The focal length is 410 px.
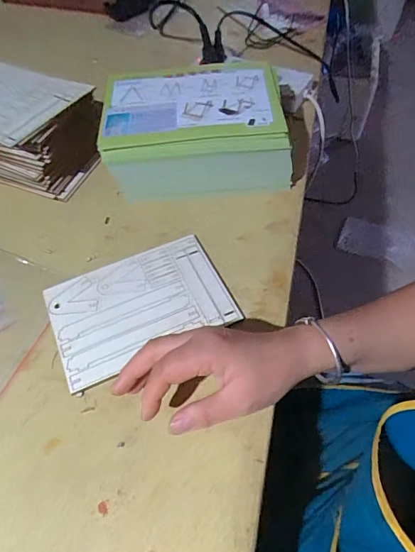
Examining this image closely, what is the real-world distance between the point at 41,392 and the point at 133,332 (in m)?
0.10

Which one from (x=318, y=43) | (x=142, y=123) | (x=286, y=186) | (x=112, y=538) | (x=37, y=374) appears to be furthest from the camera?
(x=318, y=43)

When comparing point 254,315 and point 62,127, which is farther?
point 62,127

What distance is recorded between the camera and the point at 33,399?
38.8 centimetres

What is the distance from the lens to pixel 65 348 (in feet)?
1.34

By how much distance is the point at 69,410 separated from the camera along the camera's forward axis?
381mm

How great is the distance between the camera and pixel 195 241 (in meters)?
0.48

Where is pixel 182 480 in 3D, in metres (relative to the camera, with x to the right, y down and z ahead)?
(-0.020, 0.169, 0.340)

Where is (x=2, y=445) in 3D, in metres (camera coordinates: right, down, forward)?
(-0.181, 0.151, 0.365)

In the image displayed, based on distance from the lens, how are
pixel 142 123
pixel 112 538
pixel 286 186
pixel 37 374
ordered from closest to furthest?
pixel 112 538
pixel 37 374
pixel 142 123
pixel 286 186

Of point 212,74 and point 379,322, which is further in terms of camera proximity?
point 212,74

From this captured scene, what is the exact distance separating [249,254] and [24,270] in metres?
0.26

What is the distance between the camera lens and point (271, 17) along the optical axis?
2.700ft

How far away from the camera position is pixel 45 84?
0.55m

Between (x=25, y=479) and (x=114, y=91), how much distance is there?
43.3 cm

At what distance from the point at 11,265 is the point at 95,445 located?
237mm

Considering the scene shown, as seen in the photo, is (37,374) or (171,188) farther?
(171,188)

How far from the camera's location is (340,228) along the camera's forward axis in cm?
150.0

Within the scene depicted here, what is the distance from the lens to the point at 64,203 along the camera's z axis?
1.771 ft

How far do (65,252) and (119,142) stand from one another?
14.3 cm

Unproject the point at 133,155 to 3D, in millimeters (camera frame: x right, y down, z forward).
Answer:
(-83, -136, 465)

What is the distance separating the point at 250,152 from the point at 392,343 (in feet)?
0.84

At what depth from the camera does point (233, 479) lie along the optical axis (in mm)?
335
